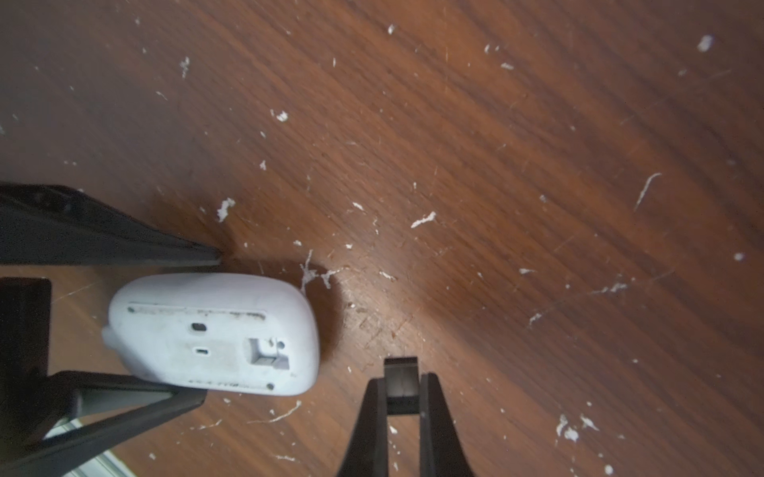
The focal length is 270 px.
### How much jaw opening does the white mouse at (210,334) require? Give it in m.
That'd be about 0.05 meters.

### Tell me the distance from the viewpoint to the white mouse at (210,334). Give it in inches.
5 inches, roughly.

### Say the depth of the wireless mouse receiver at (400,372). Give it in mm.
Its depth is about 86 millimeters.

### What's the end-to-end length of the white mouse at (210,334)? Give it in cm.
I'd say 11 centimeters.

